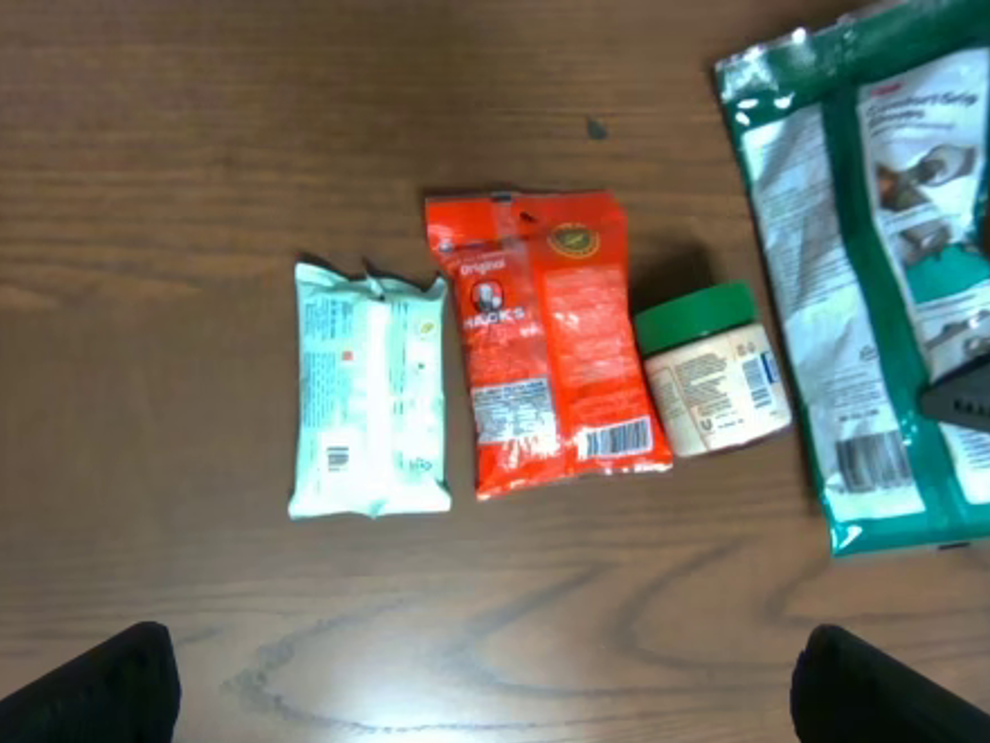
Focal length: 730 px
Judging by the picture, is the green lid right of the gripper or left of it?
Right.
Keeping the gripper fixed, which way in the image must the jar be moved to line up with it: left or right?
Left.
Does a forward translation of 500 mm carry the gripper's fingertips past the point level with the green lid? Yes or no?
Yes.
